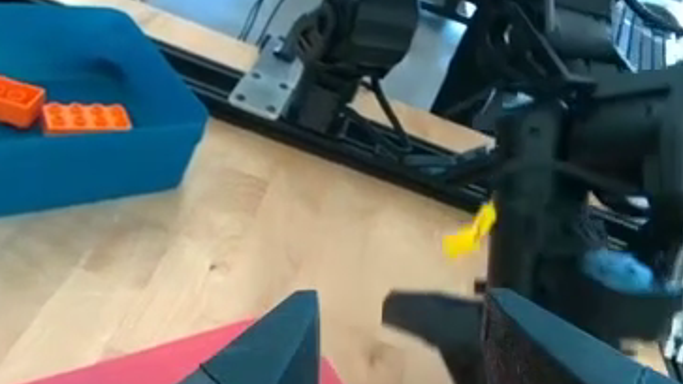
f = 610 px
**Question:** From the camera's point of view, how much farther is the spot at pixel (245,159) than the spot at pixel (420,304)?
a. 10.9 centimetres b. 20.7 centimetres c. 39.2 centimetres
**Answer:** b

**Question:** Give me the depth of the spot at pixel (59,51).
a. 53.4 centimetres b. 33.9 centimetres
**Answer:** a

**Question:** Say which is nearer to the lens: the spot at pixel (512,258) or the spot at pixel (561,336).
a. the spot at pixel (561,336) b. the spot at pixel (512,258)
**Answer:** a

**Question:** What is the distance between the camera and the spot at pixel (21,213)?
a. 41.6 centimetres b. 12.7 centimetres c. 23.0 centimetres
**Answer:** a

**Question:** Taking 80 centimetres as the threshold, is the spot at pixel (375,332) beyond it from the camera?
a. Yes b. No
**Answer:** b

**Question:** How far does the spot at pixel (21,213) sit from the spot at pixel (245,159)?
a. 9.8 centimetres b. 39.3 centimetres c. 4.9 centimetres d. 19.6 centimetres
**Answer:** d

